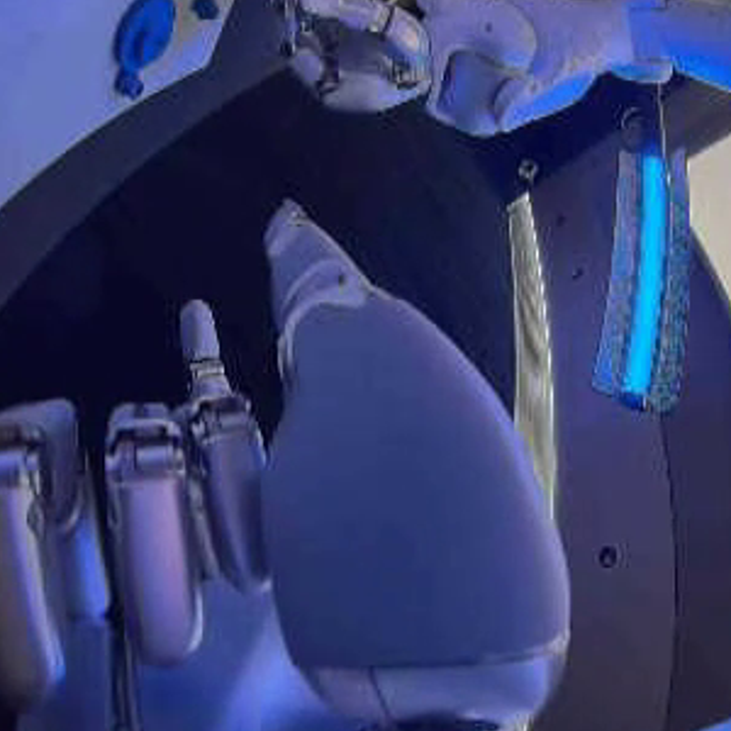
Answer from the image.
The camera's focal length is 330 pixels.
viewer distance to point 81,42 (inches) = 4.9
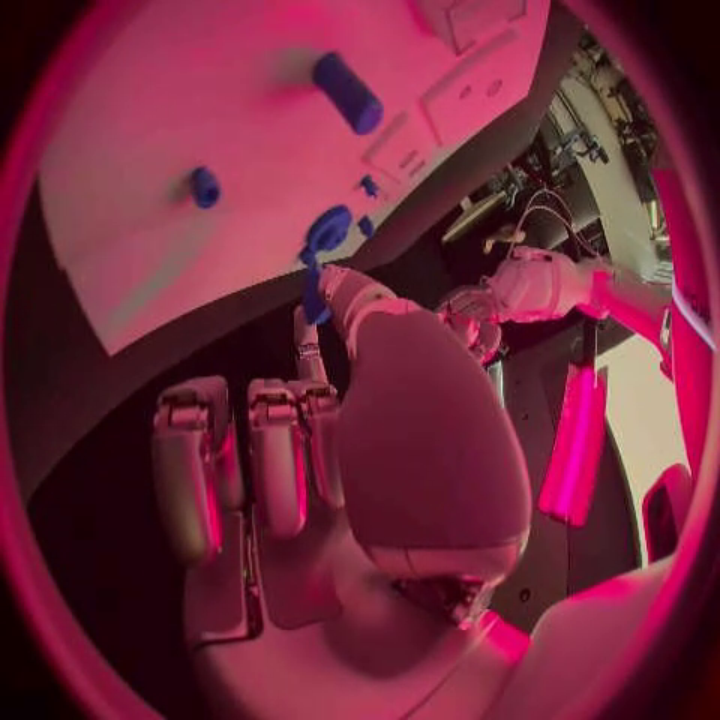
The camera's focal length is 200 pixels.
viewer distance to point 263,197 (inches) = 4.8
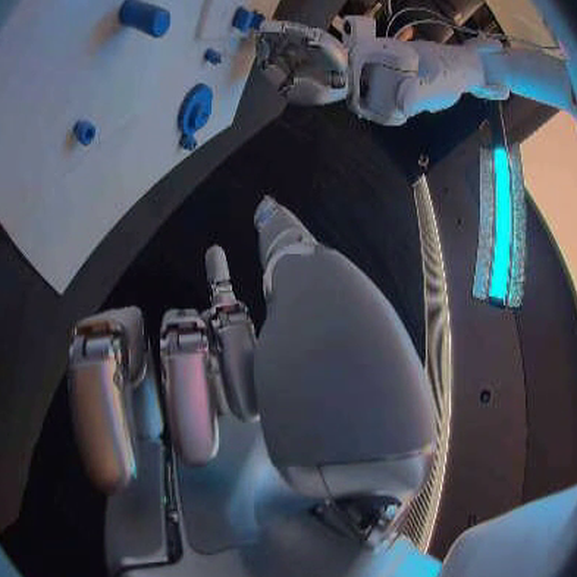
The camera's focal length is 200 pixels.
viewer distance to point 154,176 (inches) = 8.9
